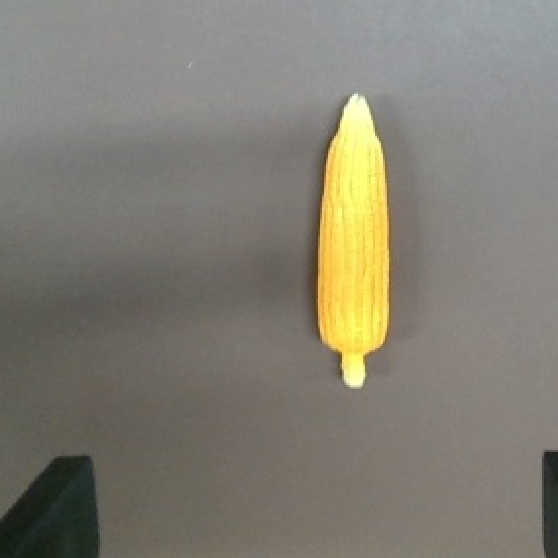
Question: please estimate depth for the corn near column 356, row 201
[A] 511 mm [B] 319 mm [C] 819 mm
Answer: A

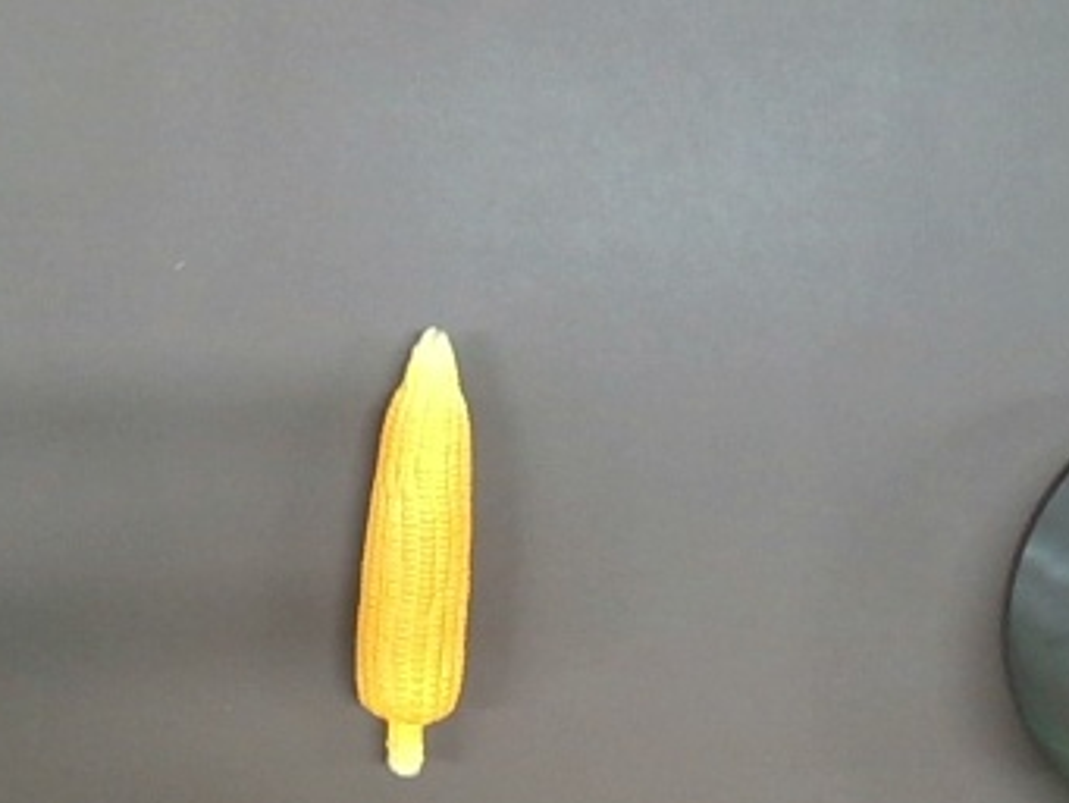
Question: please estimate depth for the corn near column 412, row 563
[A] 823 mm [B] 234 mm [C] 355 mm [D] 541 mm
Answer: D

